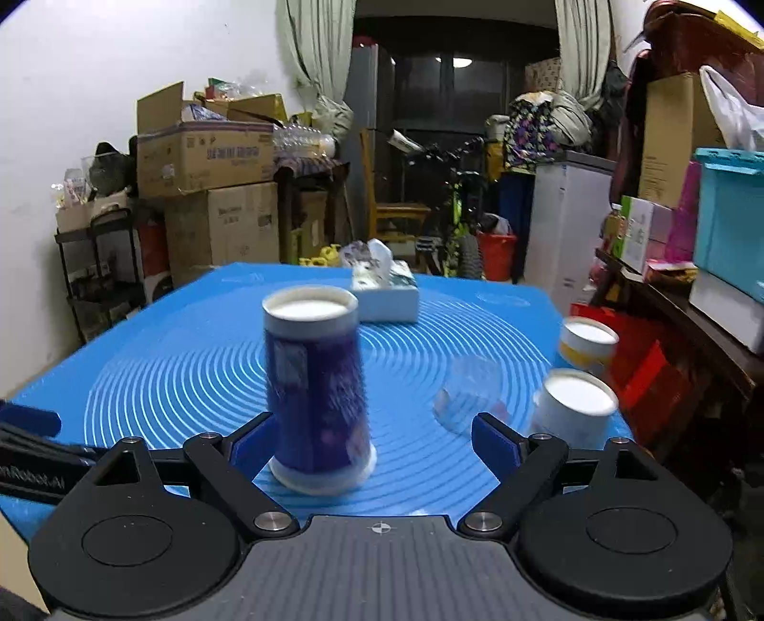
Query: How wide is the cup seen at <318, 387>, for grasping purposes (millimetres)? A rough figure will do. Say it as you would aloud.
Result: fifty-eight millimetres
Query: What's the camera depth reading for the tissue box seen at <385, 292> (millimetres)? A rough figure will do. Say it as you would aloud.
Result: four hundred forty-six millimetres
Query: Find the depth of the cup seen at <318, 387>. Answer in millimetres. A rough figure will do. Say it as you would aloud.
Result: one hundred eighty-nine millimetres
